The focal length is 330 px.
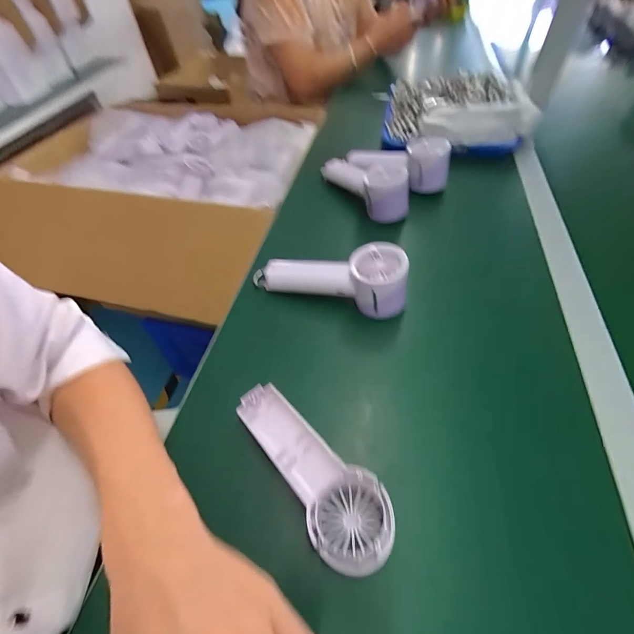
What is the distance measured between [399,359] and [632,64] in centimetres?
111.2

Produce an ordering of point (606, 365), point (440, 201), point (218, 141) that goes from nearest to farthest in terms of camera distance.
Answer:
point (440, 201), point (606, 365), point (218, 141)

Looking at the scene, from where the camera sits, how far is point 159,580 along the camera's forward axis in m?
0.178

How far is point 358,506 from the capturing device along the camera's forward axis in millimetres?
264

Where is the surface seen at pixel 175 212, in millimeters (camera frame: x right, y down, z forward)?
(-230, -171, 538)

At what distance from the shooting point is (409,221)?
0.550 m

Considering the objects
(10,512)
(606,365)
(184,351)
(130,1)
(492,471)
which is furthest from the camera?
(130,1)

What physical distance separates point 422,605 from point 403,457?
0.252 metres

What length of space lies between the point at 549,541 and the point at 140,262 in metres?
0.922

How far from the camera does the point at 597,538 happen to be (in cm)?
60.0

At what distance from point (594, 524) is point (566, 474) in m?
0.087

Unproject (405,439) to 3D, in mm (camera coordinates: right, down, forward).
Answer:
(198, 276, 742)

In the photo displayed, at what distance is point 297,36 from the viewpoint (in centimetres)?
83.9

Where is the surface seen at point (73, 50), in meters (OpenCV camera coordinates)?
(-0.812, -0.889, 1.101)

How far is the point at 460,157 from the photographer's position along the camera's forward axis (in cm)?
60.6

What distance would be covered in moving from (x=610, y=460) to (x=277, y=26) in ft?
3.998

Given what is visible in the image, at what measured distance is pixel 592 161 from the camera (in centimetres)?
110.8

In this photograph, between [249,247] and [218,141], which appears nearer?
[249,247]

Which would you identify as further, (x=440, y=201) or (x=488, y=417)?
(x=488, y=417)

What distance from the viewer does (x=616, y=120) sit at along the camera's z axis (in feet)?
3.474

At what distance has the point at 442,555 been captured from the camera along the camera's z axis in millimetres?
651

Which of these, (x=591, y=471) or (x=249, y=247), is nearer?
(x=249, y=247)

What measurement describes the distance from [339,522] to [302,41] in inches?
41.63
